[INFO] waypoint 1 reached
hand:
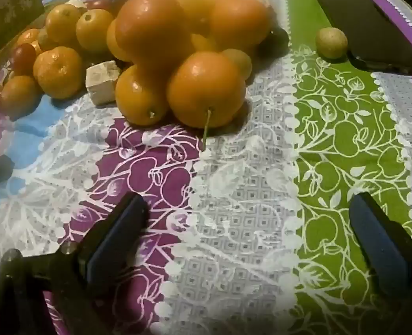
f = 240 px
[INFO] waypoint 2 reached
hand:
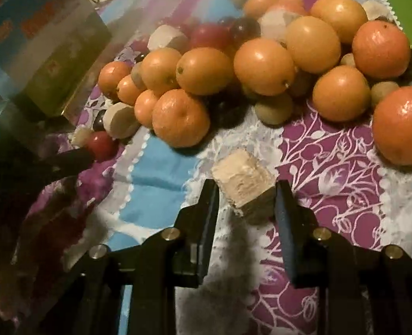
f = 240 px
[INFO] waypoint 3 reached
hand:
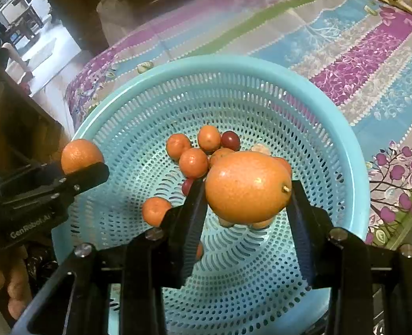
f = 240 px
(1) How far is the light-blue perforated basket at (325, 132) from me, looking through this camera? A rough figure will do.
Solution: 22 centimetres
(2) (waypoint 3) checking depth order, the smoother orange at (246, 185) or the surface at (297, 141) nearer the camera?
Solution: The smoother orange at (246, 185)
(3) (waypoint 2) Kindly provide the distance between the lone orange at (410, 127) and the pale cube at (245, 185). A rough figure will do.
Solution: 9 centimetres
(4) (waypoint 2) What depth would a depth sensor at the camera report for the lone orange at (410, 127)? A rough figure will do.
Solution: 8 centimetres
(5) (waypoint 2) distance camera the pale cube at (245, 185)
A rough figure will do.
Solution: 11 centimetres
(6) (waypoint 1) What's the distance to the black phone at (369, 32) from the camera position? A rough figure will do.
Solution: 15 centimetres
